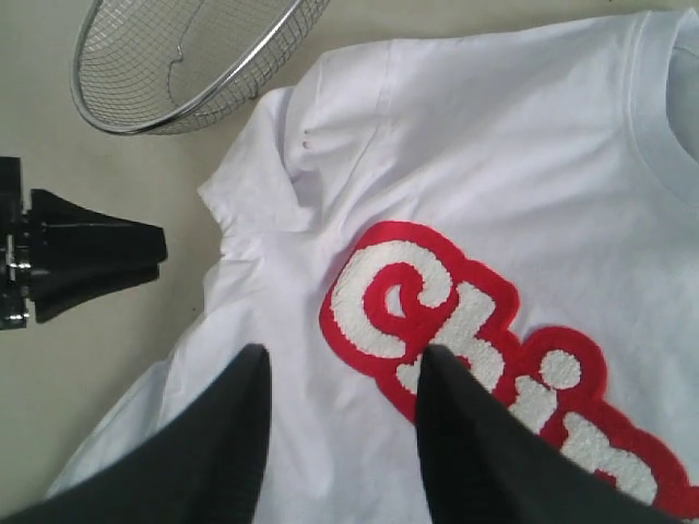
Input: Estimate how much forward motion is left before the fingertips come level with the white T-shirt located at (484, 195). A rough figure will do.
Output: ~7 inches
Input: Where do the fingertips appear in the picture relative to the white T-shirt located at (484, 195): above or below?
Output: Below
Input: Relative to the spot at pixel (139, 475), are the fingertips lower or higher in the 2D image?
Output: Higher
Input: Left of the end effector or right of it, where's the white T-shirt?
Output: Right
